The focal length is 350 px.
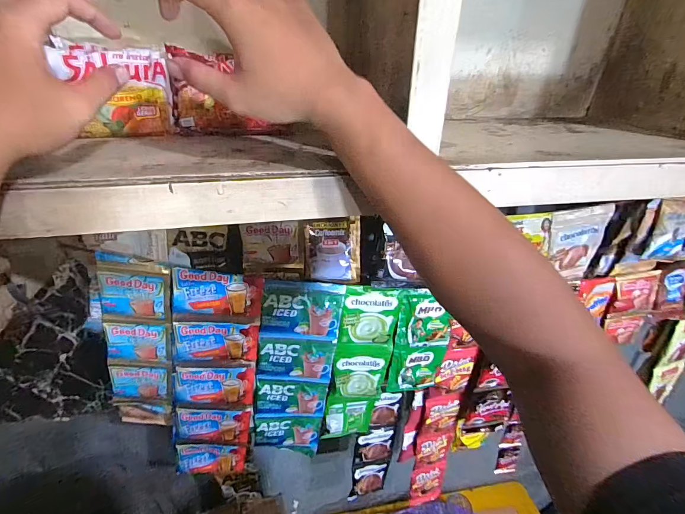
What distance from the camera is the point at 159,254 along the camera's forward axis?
1.553 ft

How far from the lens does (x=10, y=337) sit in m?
0.64

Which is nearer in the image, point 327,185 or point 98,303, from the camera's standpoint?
point 327,185

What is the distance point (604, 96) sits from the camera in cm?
54.7

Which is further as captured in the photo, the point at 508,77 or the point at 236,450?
the point at 236,450

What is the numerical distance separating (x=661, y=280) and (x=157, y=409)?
2.897 feet

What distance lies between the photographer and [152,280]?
0.46 meters

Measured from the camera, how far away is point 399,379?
1.990ft

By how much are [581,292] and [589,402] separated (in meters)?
0.47

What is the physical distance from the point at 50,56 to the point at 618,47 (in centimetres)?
73.2

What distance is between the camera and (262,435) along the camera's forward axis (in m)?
0.62

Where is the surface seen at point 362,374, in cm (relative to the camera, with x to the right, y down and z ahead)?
(3.4, 19.5, 58.8)

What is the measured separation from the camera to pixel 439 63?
0.878 ft

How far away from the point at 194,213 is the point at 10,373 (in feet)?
2.23

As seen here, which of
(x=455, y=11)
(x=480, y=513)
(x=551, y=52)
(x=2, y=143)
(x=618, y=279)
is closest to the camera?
(x=2, y=143)

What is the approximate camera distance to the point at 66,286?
2.002ft

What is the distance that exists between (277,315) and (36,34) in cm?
37.8

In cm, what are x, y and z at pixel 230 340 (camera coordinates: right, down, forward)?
(-16.6, 12.4, 52.3)

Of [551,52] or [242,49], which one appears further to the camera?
[551,52]

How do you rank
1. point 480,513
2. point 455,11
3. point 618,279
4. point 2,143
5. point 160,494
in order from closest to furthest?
point 2,143
point 455,11
point 618,279
point 160,494
point 480,513

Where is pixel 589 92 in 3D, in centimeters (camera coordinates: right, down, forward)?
(39.1, -26.0, 56.1)

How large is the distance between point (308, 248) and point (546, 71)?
450mm

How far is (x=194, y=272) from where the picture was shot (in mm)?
468
